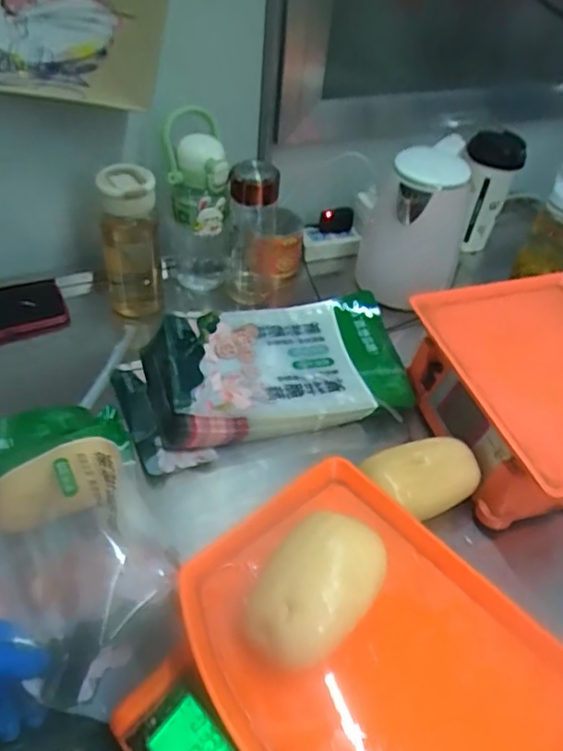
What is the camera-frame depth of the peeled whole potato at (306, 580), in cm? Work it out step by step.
Edges: (367, 525), (265, 658)
Actual size parallel to the image plane ~ 12.5 cm
Size in pixels = sqrt((367 - 265)**2 + (658 - 525)**2) = 168 px
Focal length ~ 600 px
Distance from the camera = focal length * actual size / size in pixels = 600 * 12.5 / 168 = 44.6 cm
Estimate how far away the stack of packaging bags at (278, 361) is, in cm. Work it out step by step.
Edges: (147, 391), (394, 347)
Actual size parallel to the image plane ~ 32.9 cm
Size in pixels = sqrt((394 - 147)**2 + (391 - 347)**2) = 251 px
Distance from the camera = focal length * actual size / size in pixels = 600 * 32.9 / 251 = 78.6 cm
